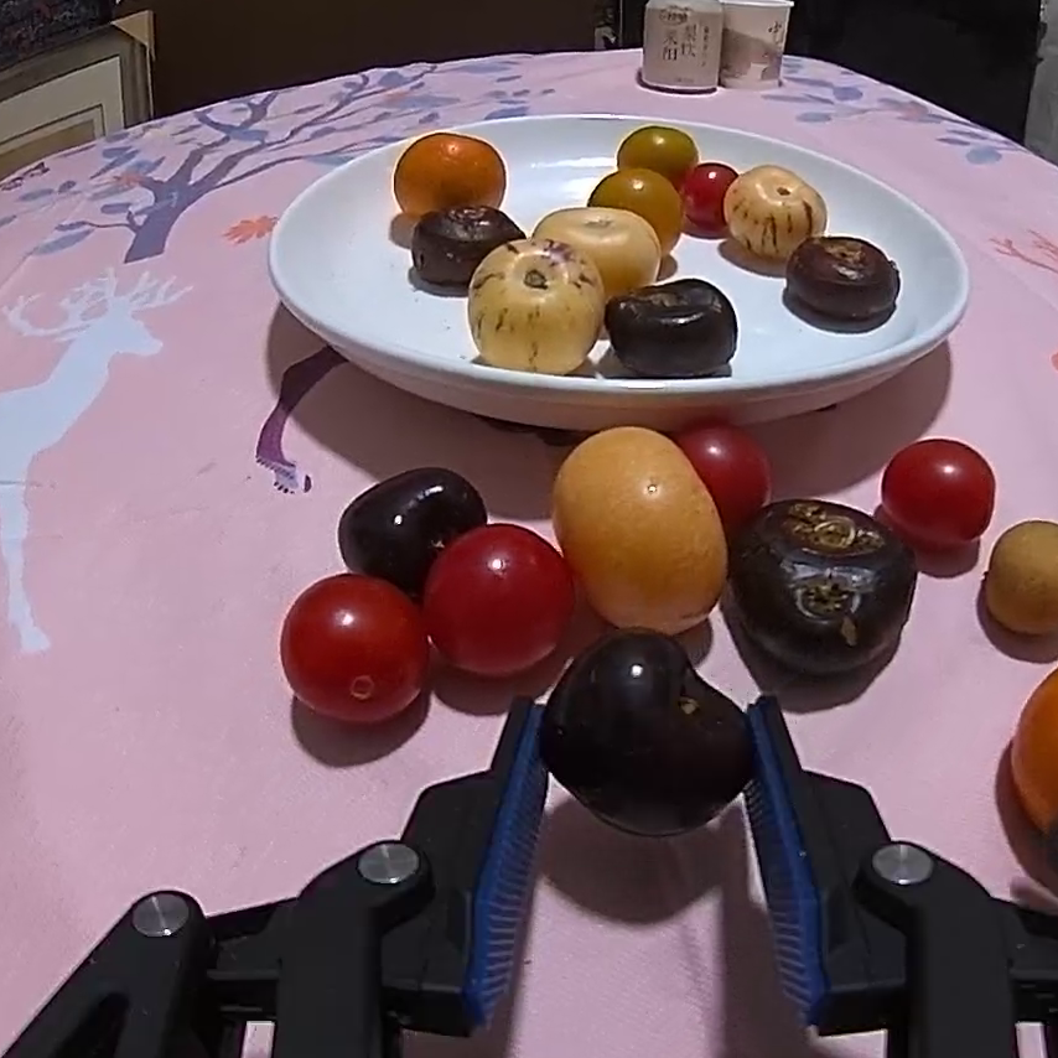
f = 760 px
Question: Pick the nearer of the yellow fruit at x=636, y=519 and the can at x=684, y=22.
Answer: That would be the yellow fruit.

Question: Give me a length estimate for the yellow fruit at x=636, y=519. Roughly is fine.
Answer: I'd put the yellow fruit at x=636, y=519 at 4 cm.

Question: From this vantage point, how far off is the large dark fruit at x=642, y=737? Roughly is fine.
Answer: That's 11 cm.

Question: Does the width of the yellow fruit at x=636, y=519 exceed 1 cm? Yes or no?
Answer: Yes.

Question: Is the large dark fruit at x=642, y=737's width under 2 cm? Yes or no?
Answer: No.

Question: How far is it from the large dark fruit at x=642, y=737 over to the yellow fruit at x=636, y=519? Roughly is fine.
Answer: Straight line: 5 cm.

